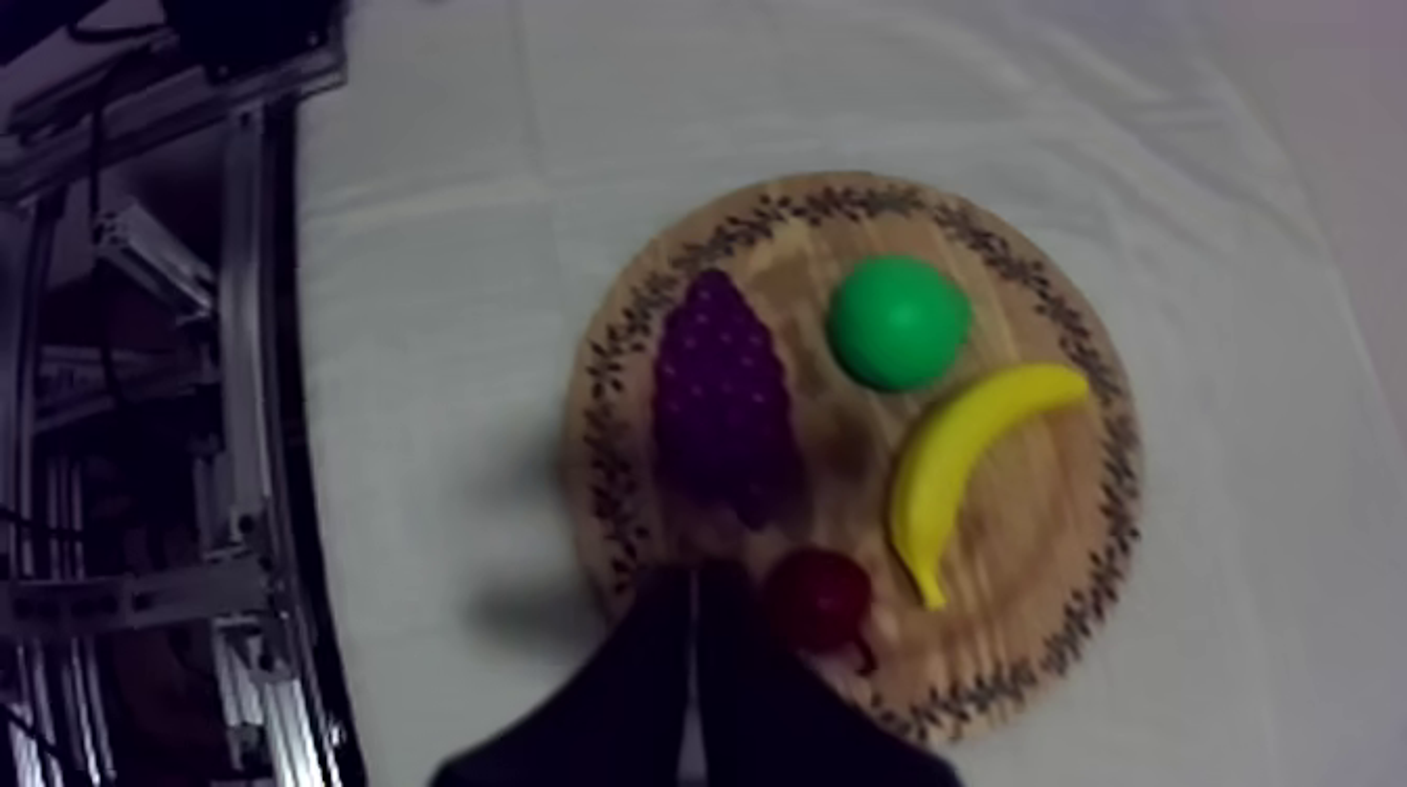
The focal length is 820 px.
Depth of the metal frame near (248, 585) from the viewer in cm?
The depth is 33.3 cm.
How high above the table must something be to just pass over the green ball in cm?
Its top is 5.5 cm up.
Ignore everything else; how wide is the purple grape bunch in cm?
Best guess: 5.9 cm.
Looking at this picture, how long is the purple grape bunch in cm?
I'd guess 11.7 cm.
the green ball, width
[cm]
I'd put it at 6.5 cm.
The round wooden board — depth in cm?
The round wooden board sits about 38.8 cm away.
